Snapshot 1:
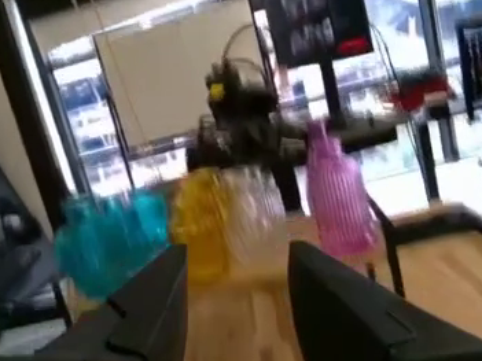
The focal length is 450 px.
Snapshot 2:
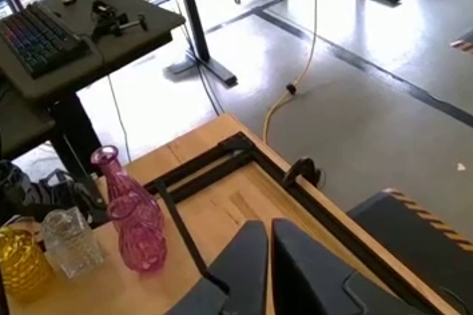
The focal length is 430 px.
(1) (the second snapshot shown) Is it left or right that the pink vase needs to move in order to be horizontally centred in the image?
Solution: Right.
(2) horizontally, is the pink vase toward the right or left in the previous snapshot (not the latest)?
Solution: Right.
